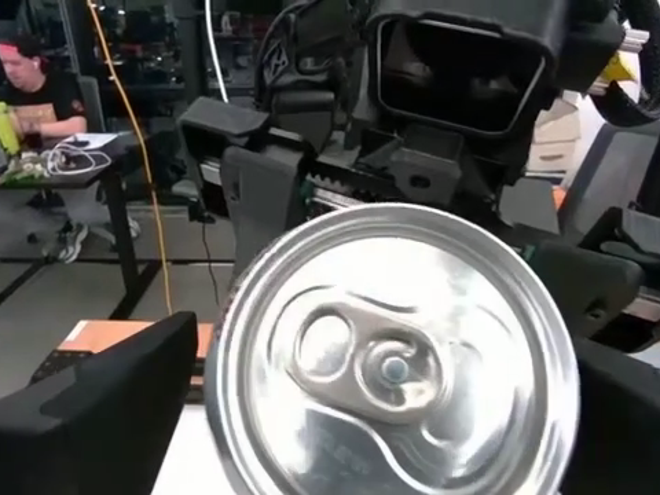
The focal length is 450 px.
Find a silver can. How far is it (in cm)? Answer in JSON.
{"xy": [395, 377], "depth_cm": 7.7}
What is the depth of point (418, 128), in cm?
14.0
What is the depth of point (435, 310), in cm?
7.8
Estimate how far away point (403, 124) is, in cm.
14.3
